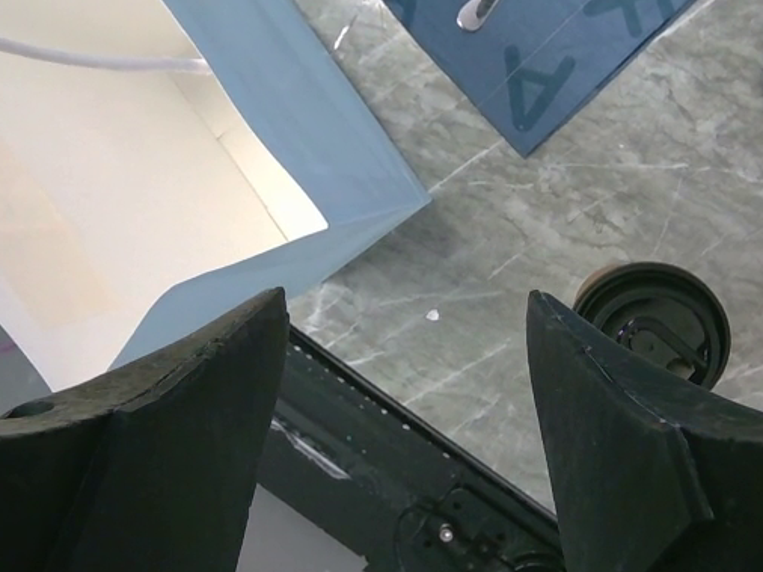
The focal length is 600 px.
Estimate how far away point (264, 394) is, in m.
0.132
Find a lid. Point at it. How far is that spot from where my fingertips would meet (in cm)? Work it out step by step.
Where the fingertips would meet: pixel (403, 306), depth ≈ 14.9 cm
Lid: pixel (656, 310), depth ≈ 32.2 cm
Forward = object depth - fingertip depth = 32.2 - 14.9 = 17.3 cm
Right of the fingertips ≈ 13.2 cm
Down from the fingertips ≈ 2.4 cm
Straight-line distance = √(forward² + right² + down²) = √(17.3² + 13.2² + 2.4²) = 21.9 cm
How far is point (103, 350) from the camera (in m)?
0.206
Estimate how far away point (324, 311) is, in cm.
46.0
